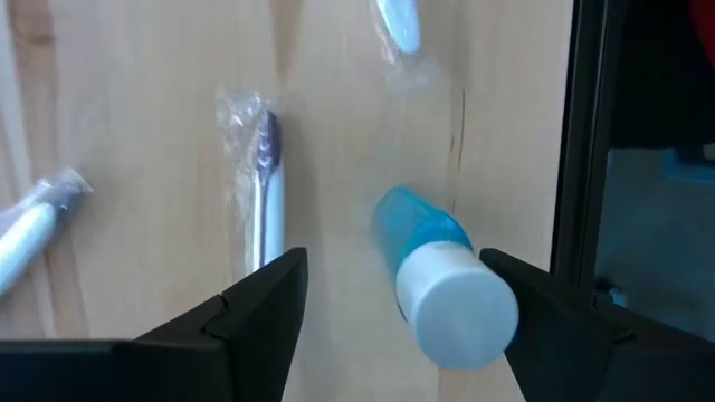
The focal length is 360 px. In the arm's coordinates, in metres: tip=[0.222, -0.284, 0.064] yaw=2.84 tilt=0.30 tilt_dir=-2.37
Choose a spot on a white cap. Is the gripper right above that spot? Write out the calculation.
White cap: at (440, 284)
Going straight down, the gripper lands at: (393, 267)
Gap right in the picture: about 0.001 m
Gap up in the picture: about 0.007 m (as if seen from straight overhead; perspective puts the point's pixel below the landing spot)
Picture right, in the arm's axes = (cos(yaw), sin(yaw)) = (cos(2.84), sin(2.84)) = (-0.955, 0.297)
Picture up, in the arm's axes = (-sin(yaw), cos(yaw)) = (-0.297, -0.955)
Move = gap right * picture right + gap up * picture up = 0.001 * (-0.955, 0.297) + 0.007 * (-0.297, -0.955) = (-0.003, -0.006) m
Goal = tip + move = (0.222, -0.284) + (-0.003, -0.006) = (0.219, -0.290) m
Distance to move = sqrt((-0.003)^2 + (-0.006)^2) = 0.007 m
Lined up (within 0.02 m)? 0.007 < 0.02, so yes
